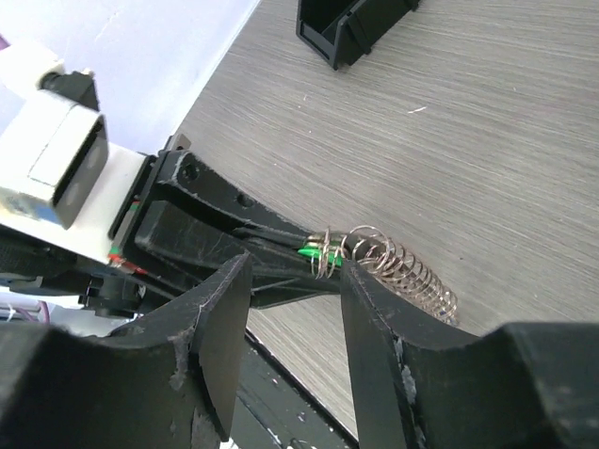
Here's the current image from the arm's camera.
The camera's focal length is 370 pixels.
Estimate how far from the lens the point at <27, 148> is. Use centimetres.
About 13 cm.

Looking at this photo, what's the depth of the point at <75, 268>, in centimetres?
About 26 cm.

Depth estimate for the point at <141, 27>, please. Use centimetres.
About 65 cm.

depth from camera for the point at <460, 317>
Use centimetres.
About 39 cm.

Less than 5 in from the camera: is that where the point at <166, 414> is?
Yes.

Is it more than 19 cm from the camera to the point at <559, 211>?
Yes.

